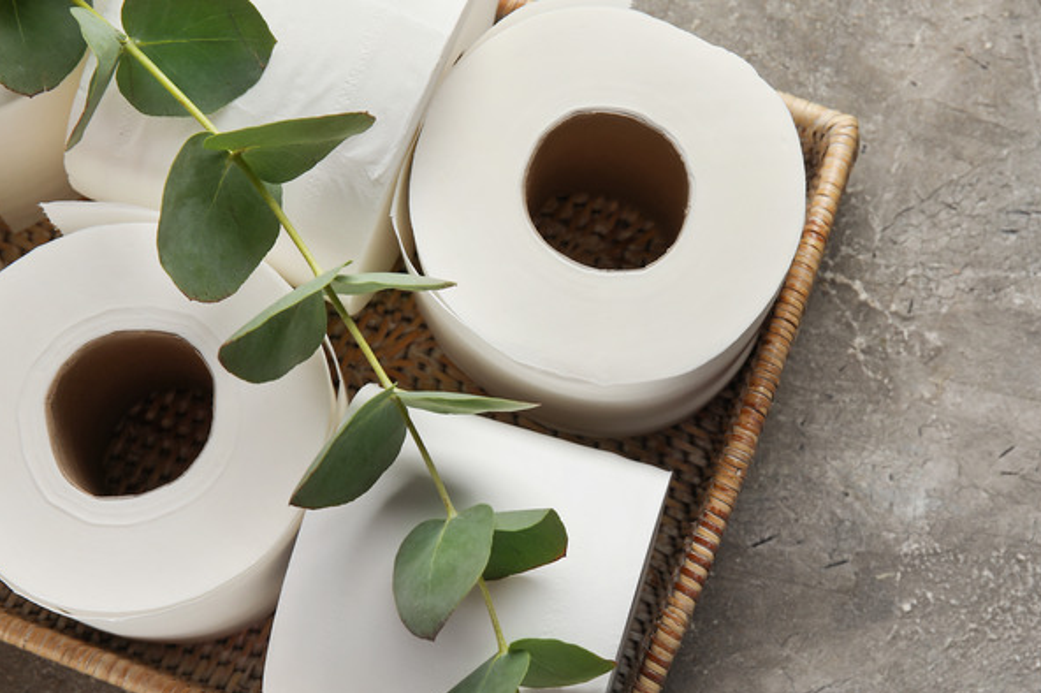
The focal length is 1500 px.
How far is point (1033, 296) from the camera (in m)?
0.53
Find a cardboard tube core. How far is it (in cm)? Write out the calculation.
Position in the image: (611, 175)
Endpoints: (533, 155), (688, 194)
Apparent size = √((688 - 533)² + (194 - 155)²) = 160 px
Actual size ≈ 4.7 cm
Depth = focal length × actual size / apparent size = 1500 × 4.7 / 160 = 44.1 cm
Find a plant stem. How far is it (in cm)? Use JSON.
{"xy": [349, 328], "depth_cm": 37.4}
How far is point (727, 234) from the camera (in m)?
0.40
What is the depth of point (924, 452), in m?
0.52
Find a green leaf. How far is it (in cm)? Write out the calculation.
Position in the image: (291, 143)
Endpoints: (208, 148), (373, 124)
Apparent size = √((373 - 208)² + (148 - 124)²) = 167 px
Actual size ≈ 3.8 cm
Depth = focal length × actual size / apparent size = 1500 × 3.8 / 167 = 34.1 cm
